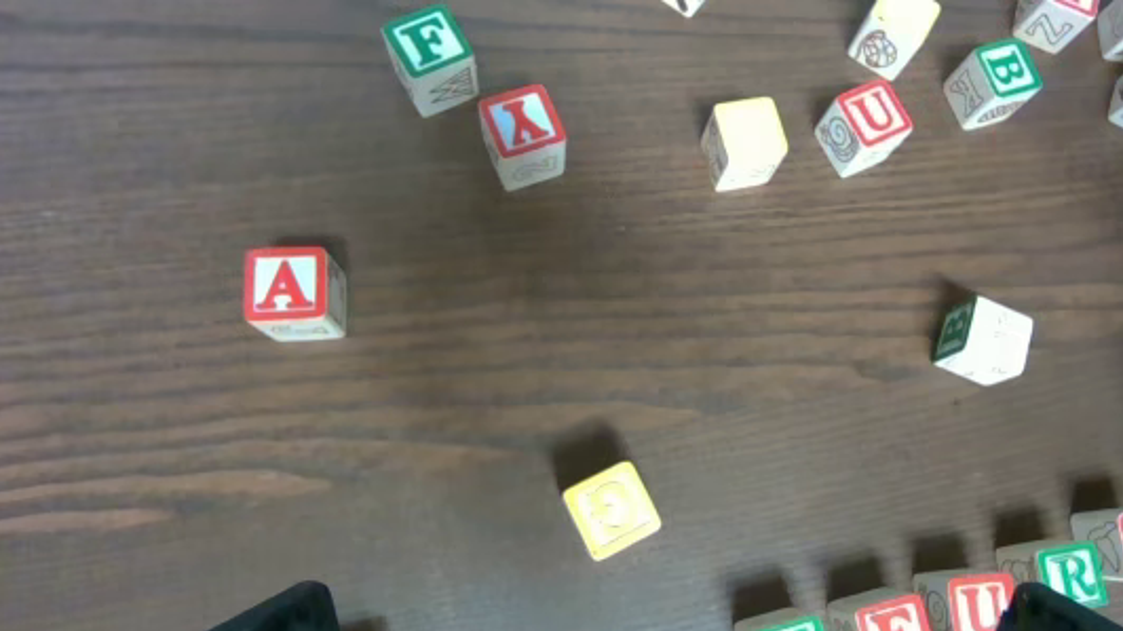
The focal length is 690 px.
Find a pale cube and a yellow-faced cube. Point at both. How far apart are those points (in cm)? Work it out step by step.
Pale cube: at (988, 330), depth ≈ 31.5 cm
Yellow-faced cube: at (613, 513), depth ≈ 27.1 cm
Difference across the image ≈ 18.6 cm
Depth difference = 31.5 − 27.1 = 4.4 cm
Total distance = √(difference across the image² + depth difference²) = √(18.6² + 4.4²) = 19.1 cm
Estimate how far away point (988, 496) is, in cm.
33.2
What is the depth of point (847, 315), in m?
0.339
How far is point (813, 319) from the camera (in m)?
0.335
